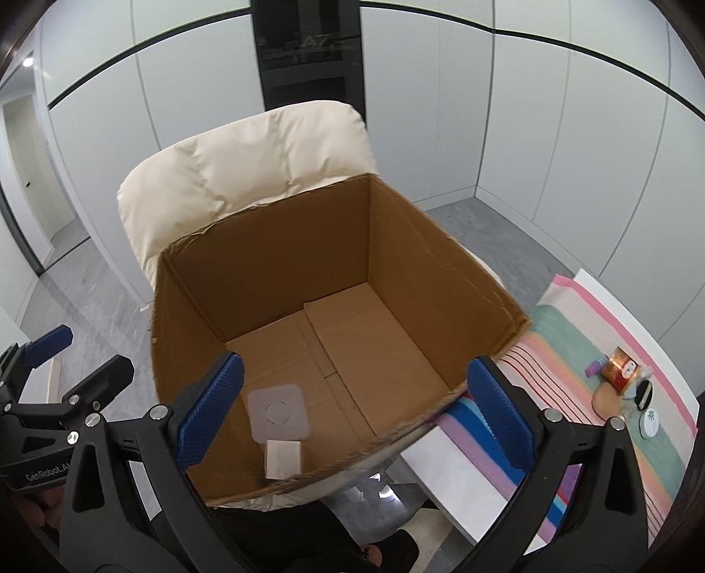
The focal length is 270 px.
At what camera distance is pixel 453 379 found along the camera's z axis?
0.34m

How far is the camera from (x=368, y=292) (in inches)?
18.87

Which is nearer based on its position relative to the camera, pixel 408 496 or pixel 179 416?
pixel 179 416

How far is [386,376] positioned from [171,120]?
90.9 centimetres

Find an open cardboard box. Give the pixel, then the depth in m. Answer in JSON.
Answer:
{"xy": [273, 260], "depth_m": 0.359}

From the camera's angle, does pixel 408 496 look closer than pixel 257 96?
Yes

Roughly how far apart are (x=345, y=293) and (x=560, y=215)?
3.835ft

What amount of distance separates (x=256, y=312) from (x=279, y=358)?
0.08 meters

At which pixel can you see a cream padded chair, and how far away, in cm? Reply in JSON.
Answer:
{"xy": [247, 168], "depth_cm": 44.3}

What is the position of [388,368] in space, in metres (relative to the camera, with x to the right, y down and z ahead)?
(0.051, 0.135, 0.382)

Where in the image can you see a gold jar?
(621, 368)

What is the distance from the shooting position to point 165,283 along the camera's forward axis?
0.25 metres

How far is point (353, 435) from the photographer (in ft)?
1.03

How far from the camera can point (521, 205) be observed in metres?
1.20

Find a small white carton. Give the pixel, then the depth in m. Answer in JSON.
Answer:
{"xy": [283, 459], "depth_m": 0.252}

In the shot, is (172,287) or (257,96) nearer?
(172,287)

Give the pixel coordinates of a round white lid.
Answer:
(651,423)

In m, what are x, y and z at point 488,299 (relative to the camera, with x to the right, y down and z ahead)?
(0.127, 0.021, 0.233)

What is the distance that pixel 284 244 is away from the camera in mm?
351

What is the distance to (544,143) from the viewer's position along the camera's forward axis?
0.91 meters

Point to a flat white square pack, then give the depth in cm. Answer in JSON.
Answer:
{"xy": [278, 412], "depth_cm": 31.4}

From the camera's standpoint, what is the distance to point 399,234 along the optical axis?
340 mm

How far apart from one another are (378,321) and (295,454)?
248 mm
